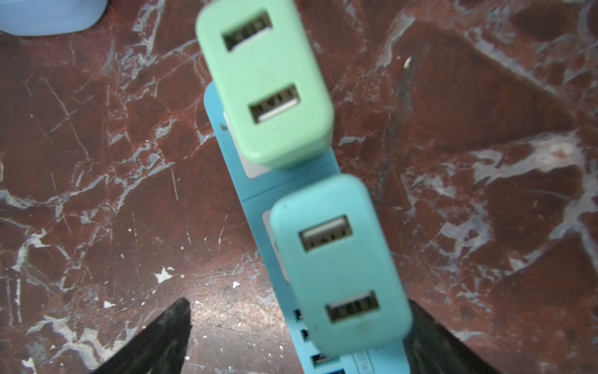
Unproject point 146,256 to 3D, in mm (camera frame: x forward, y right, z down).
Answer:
(145, -100, 44)

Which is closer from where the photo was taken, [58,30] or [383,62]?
[383,62]

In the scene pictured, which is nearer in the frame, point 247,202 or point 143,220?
point 247,202

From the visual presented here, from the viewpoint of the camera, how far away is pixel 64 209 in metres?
0.153

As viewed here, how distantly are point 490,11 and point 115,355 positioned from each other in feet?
0.699

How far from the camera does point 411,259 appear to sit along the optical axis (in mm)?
121

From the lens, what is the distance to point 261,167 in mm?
99

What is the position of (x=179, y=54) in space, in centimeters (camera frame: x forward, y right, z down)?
(13.5, -7.1, -8.0)

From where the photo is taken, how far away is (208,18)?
53mm

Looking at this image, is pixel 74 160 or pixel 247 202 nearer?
pixel 247 202

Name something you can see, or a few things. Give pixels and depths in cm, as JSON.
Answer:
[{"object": "blue power strip", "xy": [259, 189], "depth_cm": 10.0}]

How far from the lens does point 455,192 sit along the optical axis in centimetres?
11.6

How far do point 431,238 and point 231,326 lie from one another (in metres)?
0.134

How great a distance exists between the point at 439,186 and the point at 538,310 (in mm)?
81

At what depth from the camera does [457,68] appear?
0.372ft

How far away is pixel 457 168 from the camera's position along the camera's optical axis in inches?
4.55

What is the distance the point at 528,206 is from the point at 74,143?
0.284 metres

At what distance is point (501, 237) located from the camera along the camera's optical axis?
11.4 centimetres
